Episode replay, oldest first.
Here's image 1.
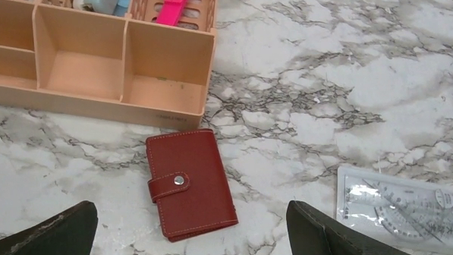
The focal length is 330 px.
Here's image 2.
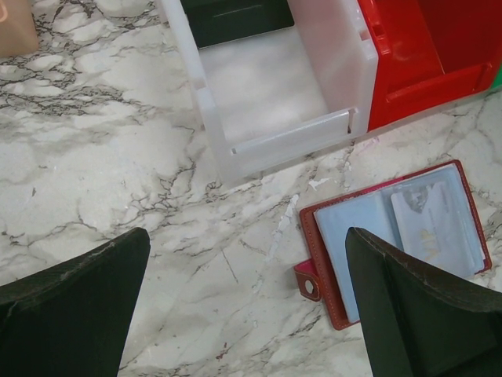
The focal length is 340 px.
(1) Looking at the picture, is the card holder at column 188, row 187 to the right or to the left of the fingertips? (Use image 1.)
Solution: left
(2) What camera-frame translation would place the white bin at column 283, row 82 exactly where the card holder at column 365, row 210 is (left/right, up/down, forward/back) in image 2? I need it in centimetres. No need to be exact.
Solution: right 7; down 11; back 0
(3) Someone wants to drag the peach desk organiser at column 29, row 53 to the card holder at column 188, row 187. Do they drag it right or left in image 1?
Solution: right
